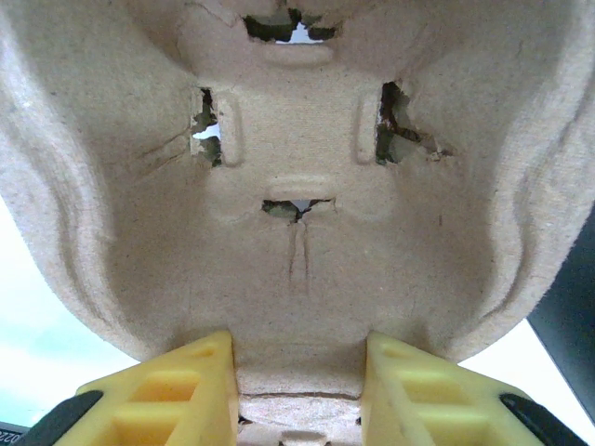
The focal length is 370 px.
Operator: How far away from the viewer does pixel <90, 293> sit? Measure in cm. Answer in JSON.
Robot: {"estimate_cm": 7.5}
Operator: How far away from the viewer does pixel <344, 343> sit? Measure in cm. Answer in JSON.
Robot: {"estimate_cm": 8.4}
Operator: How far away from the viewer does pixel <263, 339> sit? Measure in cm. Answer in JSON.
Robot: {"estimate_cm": 8.3}
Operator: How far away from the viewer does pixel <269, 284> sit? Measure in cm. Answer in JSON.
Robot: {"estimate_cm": 9.2}
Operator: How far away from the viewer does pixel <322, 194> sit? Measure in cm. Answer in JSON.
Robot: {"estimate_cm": 10.7}
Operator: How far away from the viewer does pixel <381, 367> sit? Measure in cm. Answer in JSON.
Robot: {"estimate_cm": 7.2}
